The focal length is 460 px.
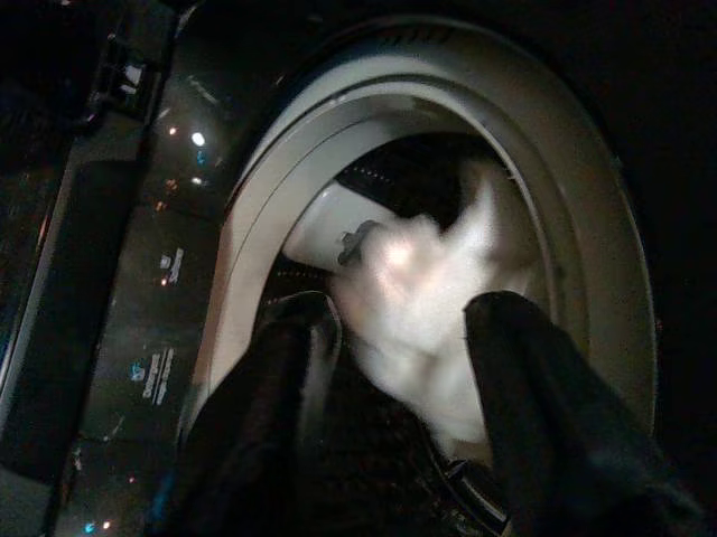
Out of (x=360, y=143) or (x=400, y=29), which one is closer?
(x=400, y=29)

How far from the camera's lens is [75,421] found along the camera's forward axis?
30.4 centimetres

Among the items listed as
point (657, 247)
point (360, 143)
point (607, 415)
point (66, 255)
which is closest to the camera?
point (607, 415)

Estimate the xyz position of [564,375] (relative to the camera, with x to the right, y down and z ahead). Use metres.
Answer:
(0.029, 0.016, 0.066)

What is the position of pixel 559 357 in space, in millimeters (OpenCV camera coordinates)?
(30, 14, 69)

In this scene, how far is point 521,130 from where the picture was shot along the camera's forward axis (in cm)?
25.4

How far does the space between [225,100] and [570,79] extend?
0.251 m

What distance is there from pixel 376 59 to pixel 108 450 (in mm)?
341

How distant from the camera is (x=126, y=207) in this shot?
319mm

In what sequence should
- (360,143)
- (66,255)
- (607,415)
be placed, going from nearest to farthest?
(607,415) < (66,255) < (360,143)

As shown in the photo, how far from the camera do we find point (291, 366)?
2.80 inches

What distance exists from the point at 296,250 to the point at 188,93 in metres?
0.235

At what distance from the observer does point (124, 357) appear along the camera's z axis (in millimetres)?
336

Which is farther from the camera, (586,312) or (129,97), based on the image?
(129,97)

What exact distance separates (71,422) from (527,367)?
330 mm

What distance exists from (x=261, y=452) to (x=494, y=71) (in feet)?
0.859

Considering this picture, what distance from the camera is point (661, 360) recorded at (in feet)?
0.573

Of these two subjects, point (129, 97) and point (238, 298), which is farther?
point (238, 298)

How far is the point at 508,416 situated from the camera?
0.072 meters

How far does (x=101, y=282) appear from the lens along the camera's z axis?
1.032ft

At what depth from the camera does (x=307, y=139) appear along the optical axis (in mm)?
427

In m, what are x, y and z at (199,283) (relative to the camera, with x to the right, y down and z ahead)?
(-0.136, 0.013, 0.381)

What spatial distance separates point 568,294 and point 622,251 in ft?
0.123
